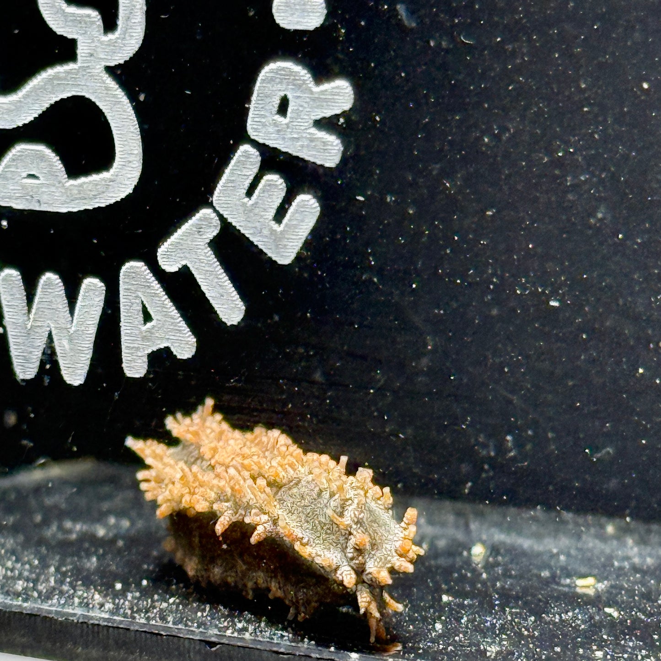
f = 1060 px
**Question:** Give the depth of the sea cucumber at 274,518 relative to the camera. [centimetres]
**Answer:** approximately 8.3 centimetres

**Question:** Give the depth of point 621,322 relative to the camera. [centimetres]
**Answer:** approximately 9.4 centimetres

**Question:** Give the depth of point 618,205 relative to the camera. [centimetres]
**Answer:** approximately 9.2 centimetres

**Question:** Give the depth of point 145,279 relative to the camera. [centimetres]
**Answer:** approximately 9.7 centimetres

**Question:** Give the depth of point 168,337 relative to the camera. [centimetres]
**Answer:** approximately 9.9 centimetres

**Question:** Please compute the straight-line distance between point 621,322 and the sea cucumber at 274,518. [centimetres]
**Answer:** approximately 3.6 centimetres

